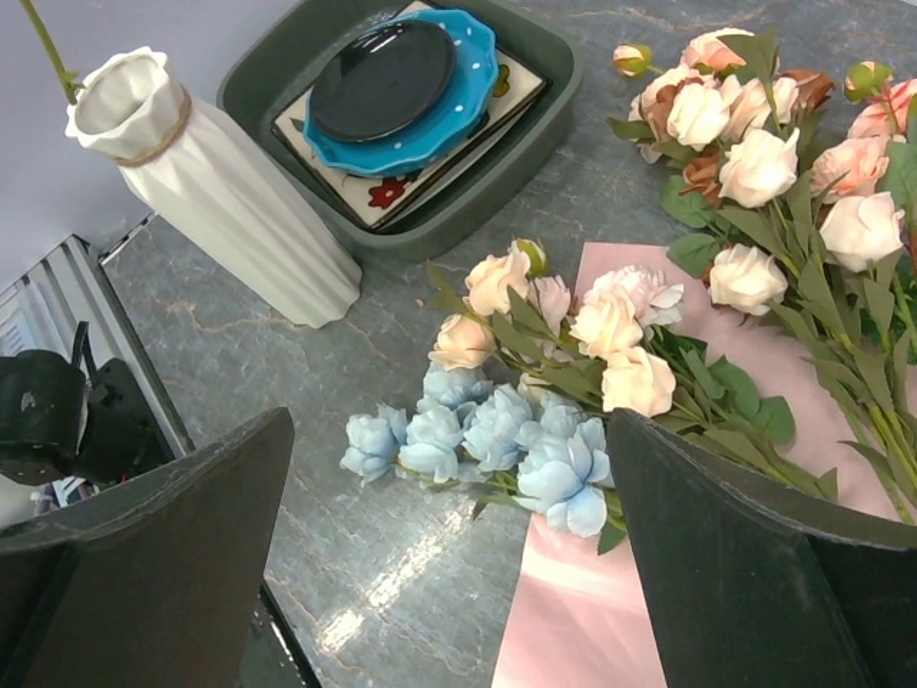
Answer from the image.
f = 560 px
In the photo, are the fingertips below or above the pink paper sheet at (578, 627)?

Above.

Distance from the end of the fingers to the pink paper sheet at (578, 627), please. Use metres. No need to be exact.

Approx. 0.27 metres.

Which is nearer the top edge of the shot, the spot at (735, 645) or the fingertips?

The fingertips.

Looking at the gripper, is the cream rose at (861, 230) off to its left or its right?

Right.

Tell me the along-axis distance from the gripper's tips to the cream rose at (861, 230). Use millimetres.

Approx. 174 millimetres.

